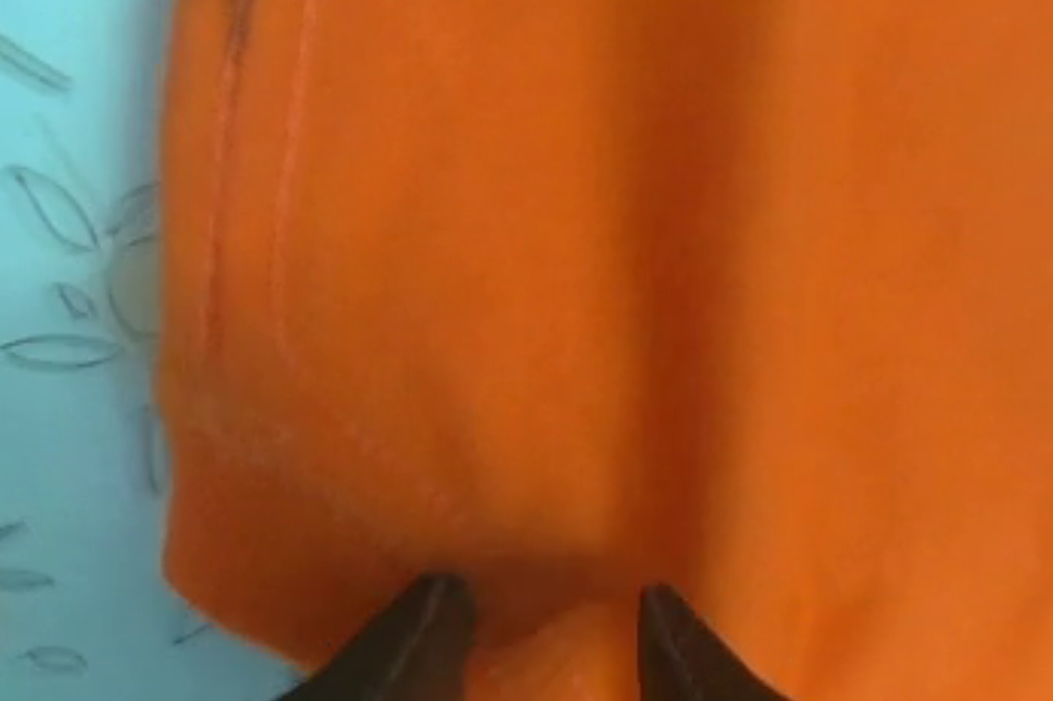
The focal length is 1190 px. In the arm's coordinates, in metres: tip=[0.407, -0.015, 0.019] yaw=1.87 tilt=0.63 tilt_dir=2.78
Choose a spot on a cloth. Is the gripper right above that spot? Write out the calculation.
Cloth: at (920, 192)
Spot straight below the gripper: (524, 590)
Gap right in the picture ≈ 0.057 m
Gap up in the picture ≈ 0.047 m
Picture right, in the arm's axes = (cos(yaw), sin(yaw)) = (cos(1.87), sin(1.87)) = (-0.295, 0.956)
Picture up, in the arm's axes = (-sin(yaw), cos(yaw)) = (-0.956, -0.295)
Move = gap right * picture right + gap up * picture up = 0.057 * (-0.295, 0.956) + 0.047 * (-0.956, -0.295) = (-0.062, 0.041) m
New position = tip + move = (0.407, -0.015) + (-0.062, 0.041) = (0.345, 0.026) m
Length of the move = sqrt((-0.062)^2 + 0.041^2) = 0.074 m
Lined up (within 0.02 m)? 0.074 >= 0.02, so no
